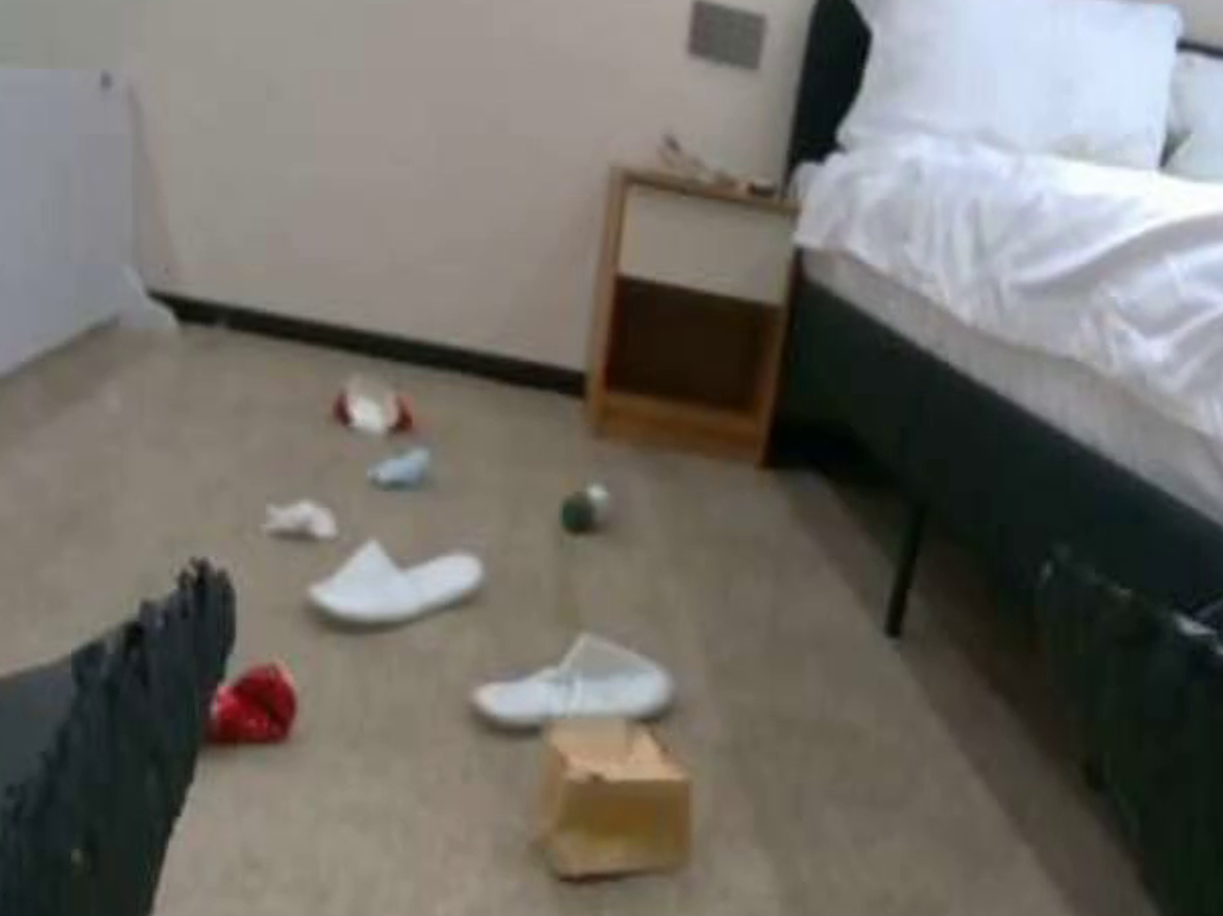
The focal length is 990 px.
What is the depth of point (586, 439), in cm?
219.2
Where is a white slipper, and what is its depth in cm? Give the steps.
Pixel: (372, 592)
Opposite edges: (319, 582), (480, 582)
Apparent span = 480 - 319 = 161 px
Actual span ≈ 22.6 cm
Depth = focal length × actual span / apparent span = 990 × 22.6 / 161 = 139.0 cm
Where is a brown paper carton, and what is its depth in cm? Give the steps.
Pixel: (616, 815)
Opposite edges: (543, 800), (689, 800)
Apparent span = 689 - 543 = 146 px
Actual span ≈ 14.1 cm
Depth = focal length × actual span / apparent span = 990 × 14.1 / 146 = 95.6 cm
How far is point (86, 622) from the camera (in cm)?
117.3
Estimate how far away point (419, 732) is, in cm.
110.2
